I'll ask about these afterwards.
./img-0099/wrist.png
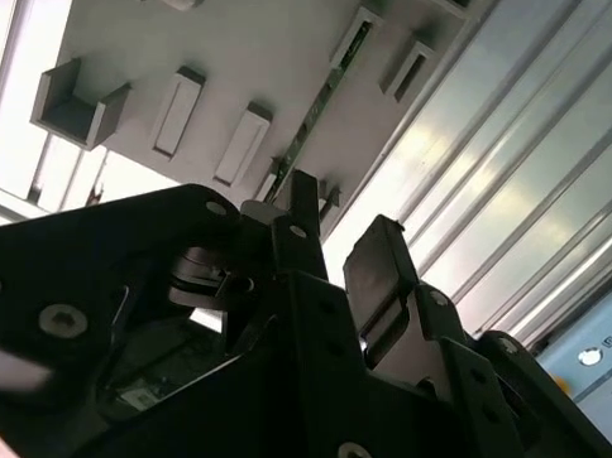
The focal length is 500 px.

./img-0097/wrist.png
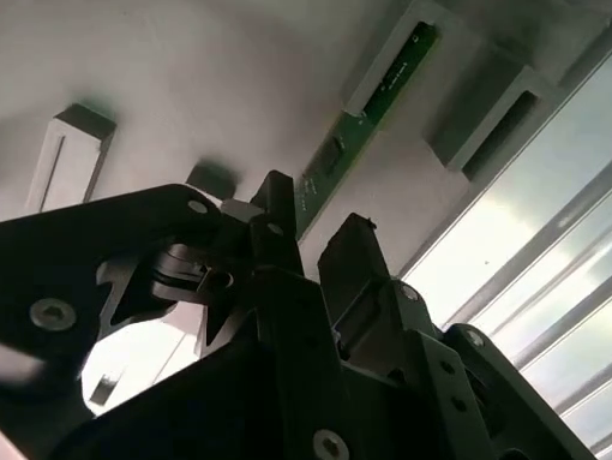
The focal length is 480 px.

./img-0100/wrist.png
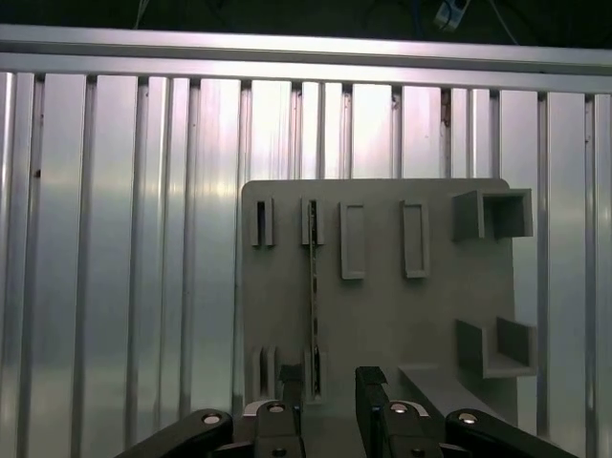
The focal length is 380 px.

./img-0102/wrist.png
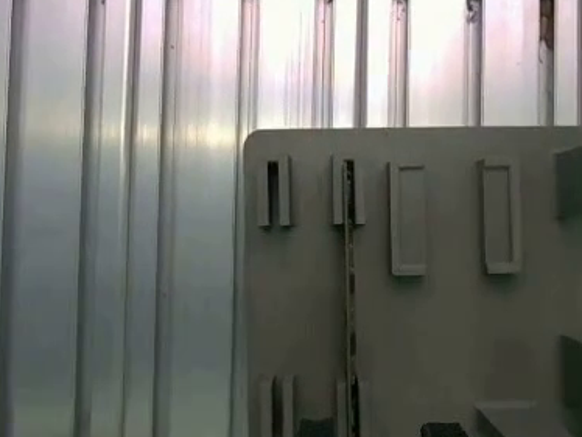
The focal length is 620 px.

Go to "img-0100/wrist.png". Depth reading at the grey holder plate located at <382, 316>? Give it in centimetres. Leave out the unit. 28.4
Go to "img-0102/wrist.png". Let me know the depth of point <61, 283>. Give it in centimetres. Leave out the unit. 32.5
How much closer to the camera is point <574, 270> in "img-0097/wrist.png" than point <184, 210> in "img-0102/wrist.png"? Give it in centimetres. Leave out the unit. 12.4
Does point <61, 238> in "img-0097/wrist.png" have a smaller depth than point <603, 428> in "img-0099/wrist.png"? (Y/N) Y
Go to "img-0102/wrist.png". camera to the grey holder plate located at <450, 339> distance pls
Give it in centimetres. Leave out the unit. 30.8
